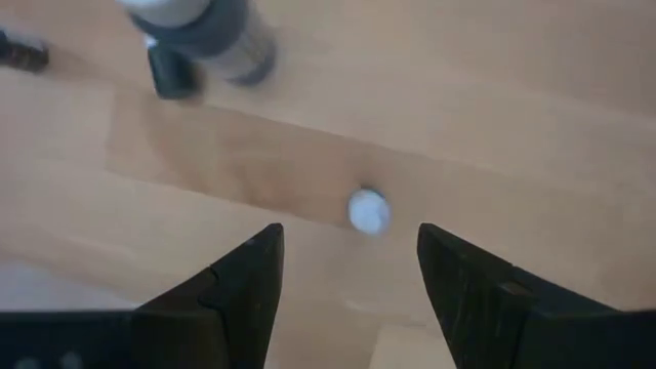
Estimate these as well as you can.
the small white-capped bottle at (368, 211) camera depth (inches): 6.2
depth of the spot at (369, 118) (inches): 6.4
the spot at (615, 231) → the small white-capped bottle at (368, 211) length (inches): 4.7
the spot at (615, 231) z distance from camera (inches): 6.2
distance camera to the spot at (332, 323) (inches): 6.9
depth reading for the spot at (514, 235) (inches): 6.4
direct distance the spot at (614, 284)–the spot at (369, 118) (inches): 5.7
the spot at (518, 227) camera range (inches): 6.4
